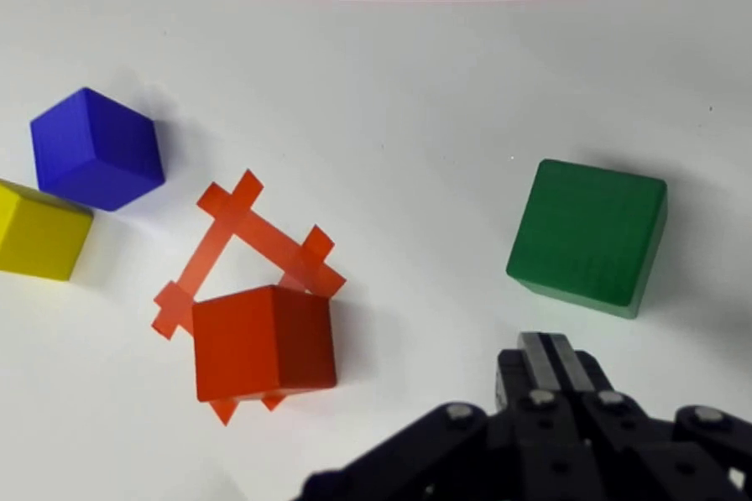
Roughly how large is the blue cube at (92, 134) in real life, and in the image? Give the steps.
Physical size ~ 7.6 cm
Edges: (83, 88), (107, 211)
Size in the image = sqrt((107 - 83)**2 + (211 - 88)**2) = 125 px
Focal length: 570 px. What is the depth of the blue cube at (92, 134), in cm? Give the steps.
Depth = focal length * physical size / size in the image = 570 * 7.6 / 125 = 34.7 cm
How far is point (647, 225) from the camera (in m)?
0.210
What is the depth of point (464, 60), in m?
0.305
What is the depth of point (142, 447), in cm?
34.9
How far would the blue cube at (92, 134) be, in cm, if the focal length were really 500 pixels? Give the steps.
Depth = focal length * physical size / size in the image = 500 * 7.6 / 125 = 30.4 cm
